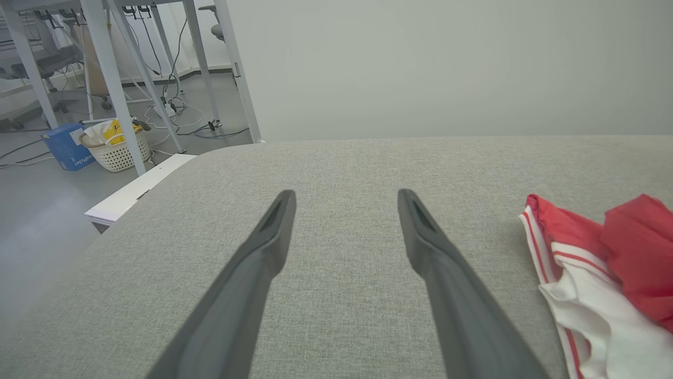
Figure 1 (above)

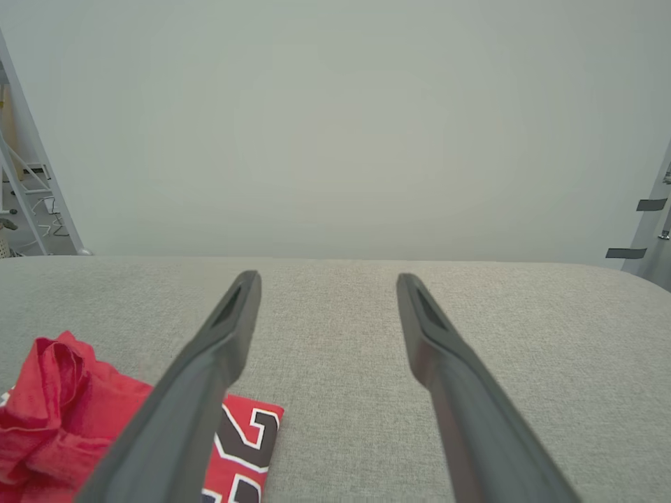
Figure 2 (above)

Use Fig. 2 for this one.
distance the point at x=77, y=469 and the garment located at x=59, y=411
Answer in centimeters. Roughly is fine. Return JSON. {"answer_cm": 4}
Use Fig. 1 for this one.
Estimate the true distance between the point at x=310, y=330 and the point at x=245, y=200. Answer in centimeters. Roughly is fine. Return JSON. {"answer_cm": 18}
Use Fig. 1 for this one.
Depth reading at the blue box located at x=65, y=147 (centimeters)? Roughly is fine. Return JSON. {"answer_cm": 134}
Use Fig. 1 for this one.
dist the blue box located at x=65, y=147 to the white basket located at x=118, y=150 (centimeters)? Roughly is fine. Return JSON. {"answer_cm": 38}
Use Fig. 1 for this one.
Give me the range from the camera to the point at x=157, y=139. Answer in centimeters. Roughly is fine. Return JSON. {"answer_cm": 154}
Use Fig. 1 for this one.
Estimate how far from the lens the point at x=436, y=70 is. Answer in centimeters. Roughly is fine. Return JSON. {"answer_cm": 57}
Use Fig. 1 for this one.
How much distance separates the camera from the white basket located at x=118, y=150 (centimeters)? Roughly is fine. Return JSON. {"answer_cm": 128}
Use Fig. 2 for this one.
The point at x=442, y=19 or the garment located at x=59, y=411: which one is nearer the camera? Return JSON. {"answer": "garment located at x=59, y=411"}
